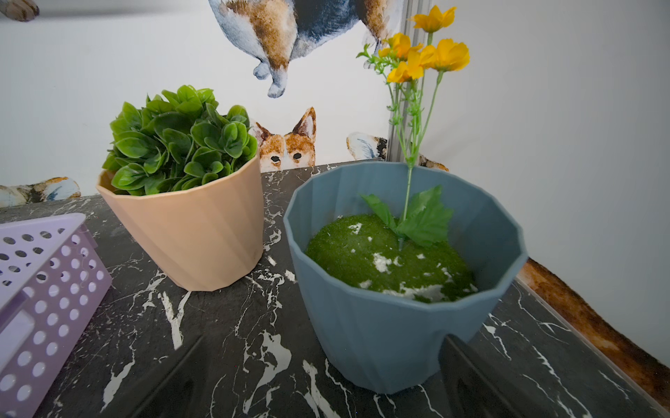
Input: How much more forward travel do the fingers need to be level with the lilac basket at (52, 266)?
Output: 8.8 cm.
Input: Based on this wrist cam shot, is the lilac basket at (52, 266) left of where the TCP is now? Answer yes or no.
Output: Yes.
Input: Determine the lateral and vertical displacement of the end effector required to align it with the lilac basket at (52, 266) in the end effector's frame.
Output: Left by 22.4 cm; down by 3.5 cm.
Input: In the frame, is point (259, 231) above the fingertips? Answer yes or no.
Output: Yes.
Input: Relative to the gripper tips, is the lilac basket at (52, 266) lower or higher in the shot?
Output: Higher.
